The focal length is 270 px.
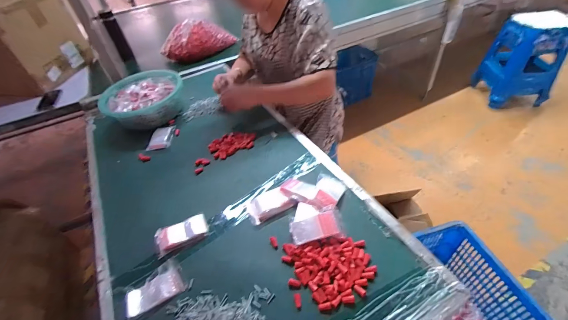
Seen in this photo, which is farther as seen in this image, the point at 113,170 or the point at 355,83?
the point at 355,83

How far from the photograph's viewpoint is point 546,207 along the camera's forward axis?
1484 mm

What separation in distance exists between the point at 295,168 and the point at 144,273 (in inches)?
16.84

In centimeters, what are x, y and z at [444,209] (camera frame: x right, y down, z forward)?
(93.1, 28.8, 159.4)

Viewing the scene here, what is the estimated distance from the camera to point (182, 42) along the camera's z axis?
4.202ft

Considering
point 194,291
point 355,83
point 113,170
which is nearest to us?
point 194,291

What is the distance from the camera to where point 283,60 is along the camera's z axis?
0.964 metres

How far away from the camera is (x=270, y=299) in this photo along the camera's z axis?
0.518 metres

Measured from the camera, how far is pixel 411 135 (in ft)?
6.227

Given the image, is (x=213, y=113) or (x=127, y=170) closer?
(x=127, y=170)

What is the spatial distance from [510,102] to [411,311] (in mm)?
2234

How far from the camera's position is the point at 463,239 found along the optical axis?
3.456 ft

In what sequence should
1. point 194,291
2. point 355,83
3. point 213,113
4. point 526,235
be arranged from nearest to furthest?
point 194,291 → point 213,113 → point 526,235 → point 355,83

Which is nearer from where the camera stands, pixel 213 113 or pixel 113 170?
pixel 113 170

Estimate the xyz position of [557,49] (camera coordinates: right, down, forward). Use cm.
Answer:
(176.8, -71.1, 177.4)

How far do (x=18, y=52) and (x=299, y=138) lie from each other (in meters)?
1.255

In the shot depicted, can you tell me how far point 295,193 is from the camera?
0.686 meters

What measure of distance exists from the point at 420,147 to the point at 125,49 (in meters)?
1.845

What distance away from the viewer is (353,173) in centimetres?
173.5

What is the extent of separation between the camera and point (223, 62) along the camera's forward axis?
1.292 m

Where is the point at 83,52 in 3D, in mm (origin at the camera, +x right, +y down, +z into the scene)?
(-1037, -556, 1422)

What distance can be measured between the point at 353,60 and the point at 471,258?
165.6cm

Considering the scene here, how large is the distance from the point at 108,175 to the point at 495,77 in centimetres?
250.0
